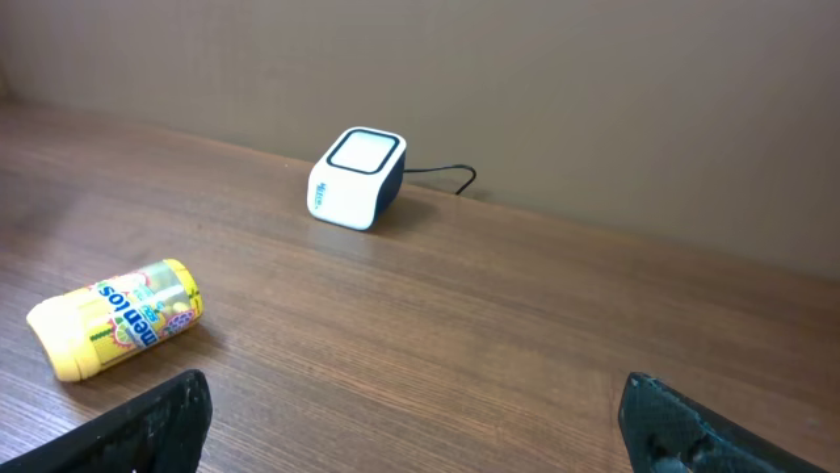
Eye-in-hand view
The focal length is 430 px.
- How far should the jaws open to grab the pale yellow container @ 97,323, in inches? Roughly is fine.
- 2 inches
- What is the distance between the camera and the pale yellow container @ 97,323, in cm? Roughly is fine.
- 27 centimetres
